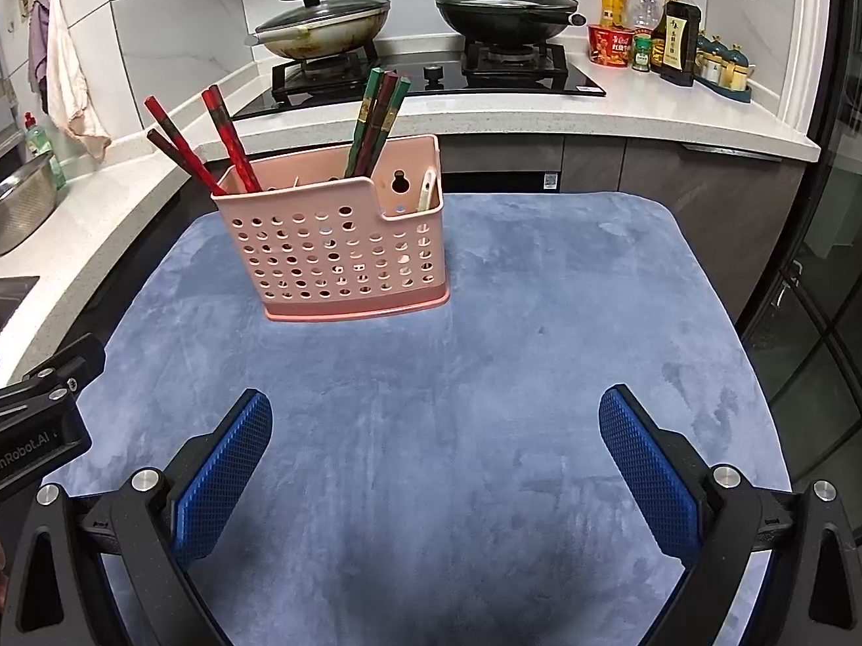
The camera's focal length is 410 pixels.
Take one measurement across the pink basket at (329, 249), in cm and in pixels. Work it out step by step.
Physical size: about 15.8 cm
Edge pixels: (322, 148), (345, 319)
Size in pixels = sqrt((345 - 322)^2 + (319 - 148)^2) = 173 px
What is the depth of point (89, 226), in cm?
46.7
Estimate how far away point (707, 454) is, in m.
0.24
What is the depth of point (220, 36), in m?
0.85
